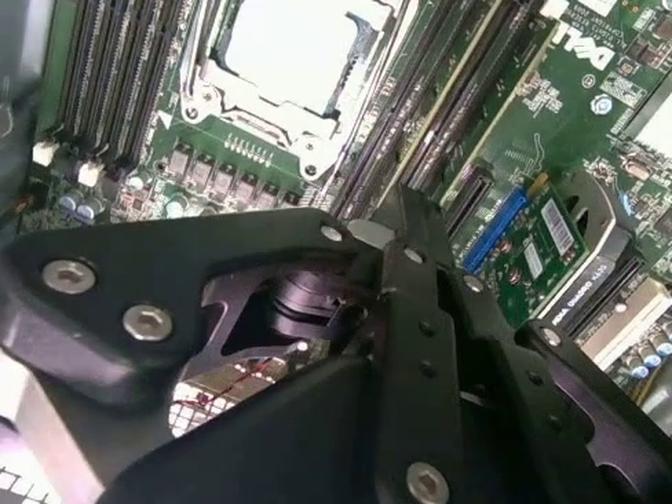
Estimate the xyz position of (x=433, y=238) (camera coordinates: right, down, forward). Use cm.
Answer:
(2.5, -0.3, 14.0)

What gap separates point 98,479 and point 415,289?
0.220ft

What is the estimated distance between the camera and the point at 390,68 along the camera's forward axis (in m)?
0.214

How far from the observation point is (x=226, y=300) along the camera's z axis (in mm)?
98

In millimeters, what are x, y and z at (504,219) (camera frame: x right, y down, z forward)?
(74, -14, 234)

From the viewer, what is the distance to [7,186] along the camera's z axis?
254mm

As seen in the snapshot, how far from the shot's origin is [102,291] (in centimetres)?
7.4

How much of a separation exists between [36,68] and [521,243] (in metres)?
0.214

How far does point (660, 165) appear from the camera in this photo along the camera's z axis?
22.1 cm

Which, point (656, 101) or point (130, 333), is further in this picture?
point (656, 101)

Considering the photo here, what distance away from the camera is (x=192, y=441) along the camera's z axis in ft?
0.213

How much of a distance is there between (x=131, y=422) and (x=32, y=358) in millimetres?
15

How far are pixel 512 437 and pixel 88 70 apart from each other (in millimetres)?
224

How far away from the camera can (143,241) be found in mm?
87

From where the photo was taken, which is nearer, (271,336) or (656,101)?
(271,336)

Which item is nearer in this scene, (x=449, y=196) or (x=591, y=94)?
(x=591, y=94)

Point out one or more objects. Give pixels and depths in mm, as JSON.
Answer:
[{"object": "socket", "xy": [291, 37], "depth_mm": 209}]

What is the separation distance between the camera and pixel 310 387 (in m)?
0.080
